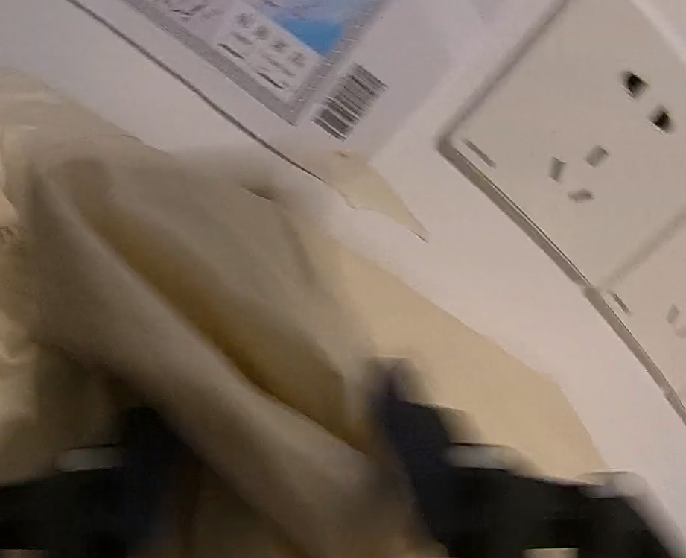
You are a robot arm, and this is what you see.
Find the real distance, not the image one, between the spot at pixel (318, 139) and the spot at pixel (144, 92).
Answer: 0.094 meters.
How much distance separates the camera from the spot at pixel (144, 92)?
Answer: 0.199 meters.
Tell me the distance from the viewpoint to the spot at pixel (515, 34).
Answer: 0.138 meters.
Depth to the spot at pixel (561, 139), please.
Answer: 0.154 meters.
